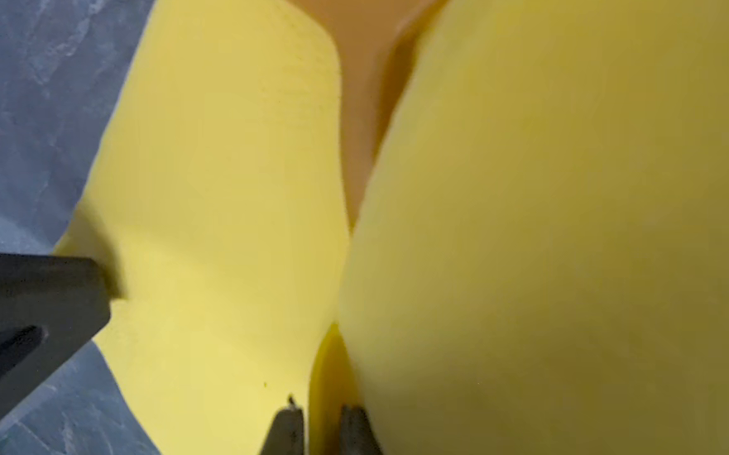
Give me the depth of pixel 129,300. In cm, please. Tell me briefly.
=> Relative to the camera, pixel 129,300 sits at a depth of 14.4 centimeters.
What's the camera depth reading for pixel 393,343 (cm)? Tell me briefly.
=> Looking through the camera, pixel 393,343 is about 8.0 centimeters away.
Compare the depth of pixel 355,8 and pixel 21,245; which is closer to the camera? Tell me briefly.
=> Looking at pixel 355,8 and pixel 21,245, the camera sits closer to pixel 355,8.
